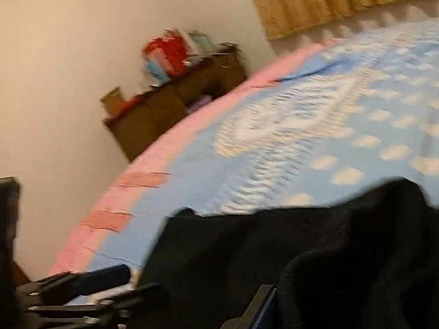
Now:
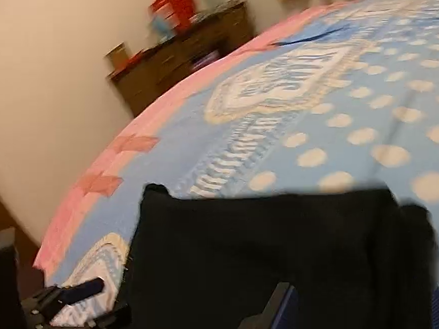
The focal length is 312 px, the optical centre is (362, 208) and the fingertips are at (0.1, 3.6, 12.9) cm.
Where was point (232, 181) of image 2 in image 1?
[263, 206]
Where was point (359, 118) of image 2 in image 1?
[385, 137]
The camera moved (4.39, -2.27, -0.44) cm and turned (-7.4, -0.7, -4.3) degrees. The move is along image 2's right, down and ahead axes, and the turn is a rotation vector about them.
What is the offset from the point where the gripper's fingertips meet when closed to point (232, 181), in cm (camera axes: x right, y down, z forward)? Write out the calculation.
Same point in image 1: (263, 206)
Lens distortion: too large to triangulate
Depth ≈ 32.6 cm
Right of the camera ≈ -14.5 cm
Down from the camera ≈ -3.0 cm
Offset = (right, down, depth) - fingertips = (-14.5, -3.0, 32.6) - (0.1, 3.6, 12.9) = (-14.6, -6.6, 19.7) cm
Between the fingers? no
